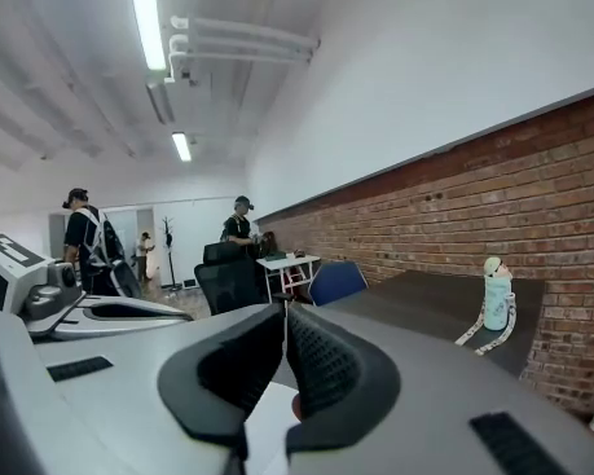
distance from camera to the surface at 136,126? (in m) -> 2.99
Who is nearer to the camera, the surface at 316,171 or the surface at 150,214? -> surface at 316,171
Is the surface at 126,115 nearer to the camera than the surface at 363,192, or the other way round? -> surface at 363,192
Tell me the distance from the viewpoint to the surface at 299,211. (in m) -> 2.98
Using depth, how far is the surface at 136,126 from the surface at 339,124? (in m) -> 4.33
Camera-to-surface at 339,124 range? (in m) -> 1.58
